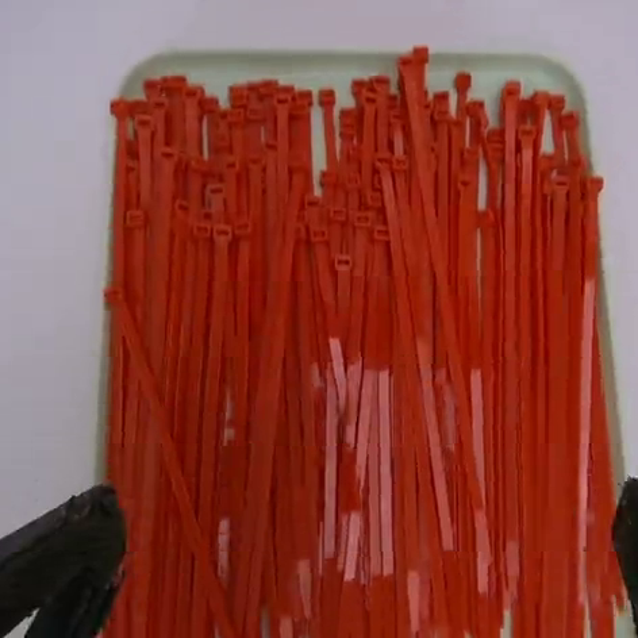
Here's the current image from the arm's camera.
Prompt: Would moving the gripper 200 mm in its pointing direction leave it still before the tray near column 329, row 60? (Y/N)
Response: Y.

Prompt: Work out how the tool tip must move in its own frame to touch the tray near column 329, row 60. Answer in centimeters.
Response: Left by 2.3 cm, up by 7.3 cm, forward by 27.1 cm.

